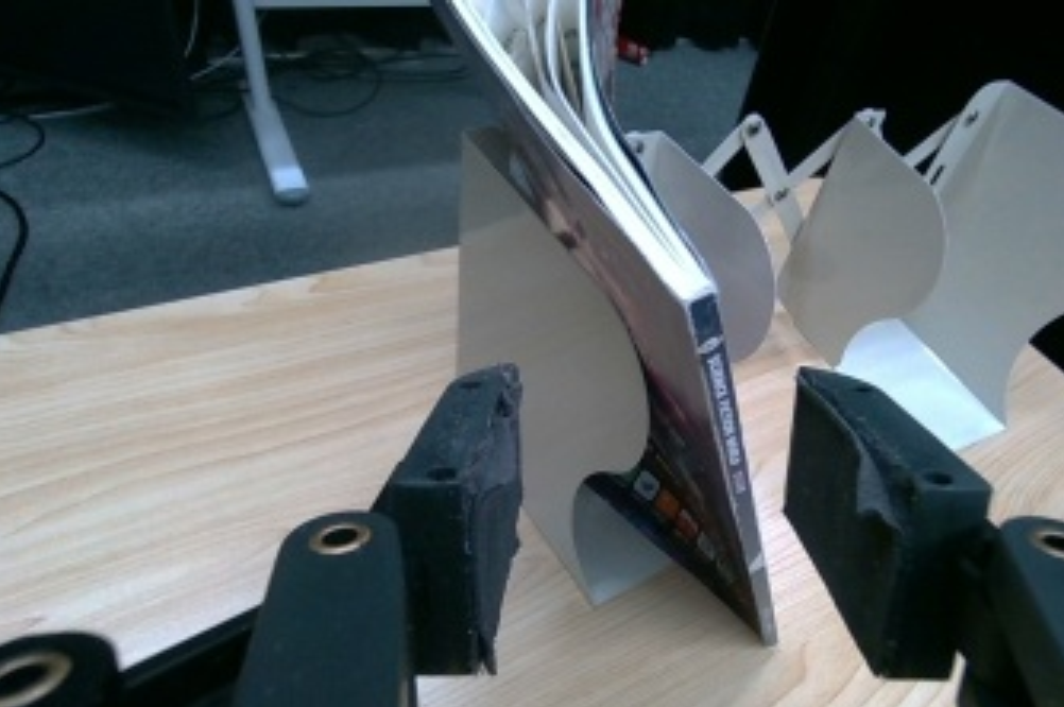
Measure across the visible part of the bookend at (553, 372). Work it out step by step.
Real size ≈ 20.9 cm
Edges: (462, 176), (647, 574)
Size in the image = sqrt((647 - 462)^2 + (574 - 176)^2) = 439 px
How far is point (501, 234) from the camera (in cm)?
26.5
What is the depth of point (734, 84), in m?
2.288
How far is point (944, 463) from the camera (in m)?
0.075
